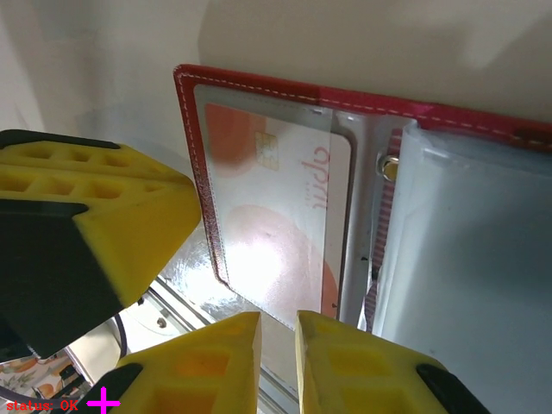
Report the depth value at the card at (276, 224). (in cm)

11.5 cm.

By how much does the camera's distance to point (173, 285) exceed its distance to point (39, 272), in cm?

15.2 cm.

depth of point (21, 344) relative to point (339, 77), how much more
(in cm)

2.9 cm.

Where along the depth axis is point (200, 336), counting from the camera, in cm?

7.4 cm.

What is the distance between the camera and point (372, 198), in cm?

8.5 cm.

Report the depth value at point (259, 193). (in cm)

11.3 cm.

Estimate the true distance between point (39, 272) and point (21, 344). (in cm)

3.7 cm.

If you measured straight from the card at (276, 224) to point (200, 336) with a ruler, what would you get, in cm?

4.9 cm.

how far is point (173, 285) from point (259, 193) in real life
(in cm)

15.9 cm.

